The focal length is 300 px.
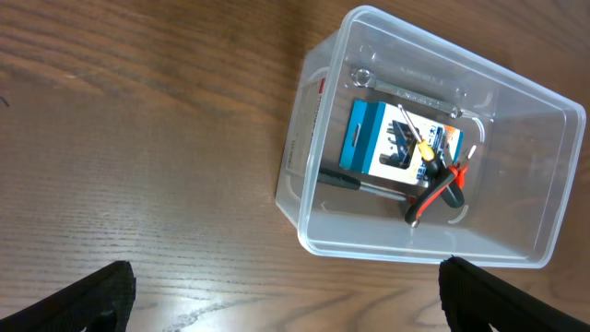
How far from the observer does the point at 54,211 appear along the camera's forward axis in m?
0.24

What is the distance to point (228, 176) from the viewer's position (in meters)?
0.29

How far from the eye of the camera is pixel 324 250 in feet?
0.73

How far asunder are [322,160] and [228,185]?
10.2 cm

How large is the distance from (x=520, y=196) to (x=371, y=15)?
0.998 feet

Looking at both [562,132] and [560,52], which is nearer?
[562,132]

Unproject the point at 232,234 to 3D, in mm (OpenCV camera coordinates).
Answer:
(-65, 67, 297)

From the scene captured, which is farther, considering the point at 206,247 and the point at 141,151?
the point at 206,247

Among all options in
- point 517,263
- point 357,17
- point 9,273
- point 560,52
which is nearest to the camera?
point 357,17

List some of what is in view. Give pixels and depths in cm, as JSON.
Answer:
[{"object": "black-handled screwdriver", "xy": [341, 178], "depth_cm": 31.2}, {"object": "silvery wrench", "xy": [405, 92], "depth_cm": 34.8}, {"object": "blue-and-white box", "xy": [378, 138], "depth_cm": 30.9}]

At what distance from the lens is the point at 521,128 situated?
37.4 centimetres

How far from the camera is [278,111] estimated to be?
0.981 ft

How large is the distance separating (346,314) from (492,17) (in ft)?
1.40

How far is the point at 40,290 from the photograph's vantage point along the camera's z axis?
242 millimetres

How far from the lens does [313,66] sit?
0.881ft

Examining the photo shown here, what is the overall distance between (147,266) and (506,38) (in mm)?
518

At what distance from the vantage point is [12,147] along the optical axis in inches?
8.83

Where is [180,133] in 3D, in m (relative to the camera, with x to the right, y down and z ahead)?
(-0.105, -0.030, 0.267)
